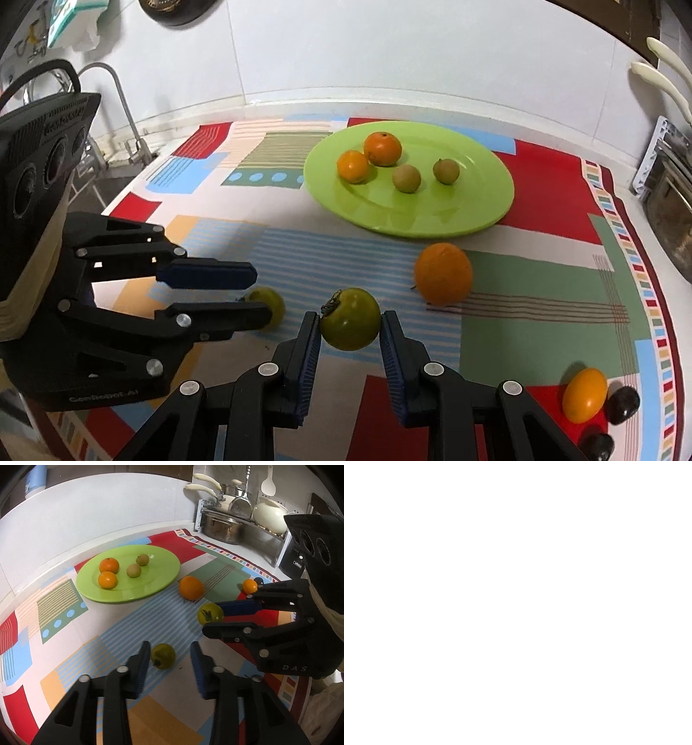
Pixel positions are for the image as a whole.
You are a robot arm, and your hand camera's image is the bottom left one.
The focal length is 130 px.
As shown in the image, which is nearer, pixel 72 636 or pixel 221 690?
pixel 221 690

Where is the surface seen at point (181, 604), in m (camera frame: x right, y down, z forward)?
(0.017, -0.011, 0.205)

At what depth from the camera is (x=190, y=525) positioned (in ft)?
1.612

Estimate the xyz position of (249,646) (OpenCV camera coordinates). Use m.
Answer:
(0.058, 0.026, 0.083)

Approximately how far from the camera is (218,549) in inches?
15.54

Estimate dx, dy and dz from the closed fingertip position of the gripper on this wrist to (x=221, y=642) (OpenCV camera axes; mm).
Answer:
(69, 7, 34)

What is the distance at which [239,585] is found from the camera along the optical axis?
257 mm

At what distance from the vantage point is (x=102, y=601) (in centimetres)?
17.6

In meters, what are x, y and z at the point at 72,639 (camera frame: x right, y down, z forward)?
(-0.139, 0.040, 0.147)

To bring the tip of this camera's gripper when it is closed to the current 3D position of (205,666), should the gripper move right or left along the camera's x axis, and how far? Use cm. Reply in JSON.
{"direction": "right", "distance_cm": 2.2}

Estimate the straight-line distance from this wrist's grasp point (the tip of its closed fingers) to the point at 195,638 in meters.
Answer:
0.048

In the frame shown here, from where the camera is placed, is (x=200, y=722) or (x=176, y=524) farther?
(x=176, y=524)

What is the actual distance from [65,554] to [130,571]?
0.195 metres

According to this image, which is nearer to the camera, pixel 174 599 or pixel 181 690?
pixel 181 690

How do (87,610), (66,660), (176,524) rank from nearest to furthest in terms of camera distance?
(66,660) → (87,610) → (176,524)

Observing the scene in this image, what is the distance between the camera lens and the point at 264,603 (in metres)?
0.119

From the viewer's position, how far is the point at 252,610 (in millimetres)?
125

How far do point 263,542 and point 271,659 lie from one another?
70.0 centimetres

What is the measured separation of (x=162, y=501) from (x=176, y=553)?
0.722ft

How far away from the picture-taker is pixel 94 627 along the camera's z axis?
16.5 cm

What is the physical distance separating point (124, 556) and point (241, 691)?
0.330 metres

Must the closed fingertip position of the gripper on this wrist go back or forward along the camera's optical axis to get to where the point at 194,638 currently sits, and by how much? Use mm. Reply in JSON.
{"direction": "forward", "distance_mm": 35}

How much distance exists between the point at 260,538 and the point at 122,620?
2.356ft

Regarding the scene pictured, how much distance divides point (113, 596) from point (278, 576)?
49.8cm

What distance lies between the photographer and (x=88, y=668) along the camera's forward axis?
12.6 cm

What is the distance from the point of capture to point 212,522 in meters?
0.423

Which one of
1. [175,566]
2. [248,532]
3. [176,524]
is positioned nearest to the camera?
[175,566]
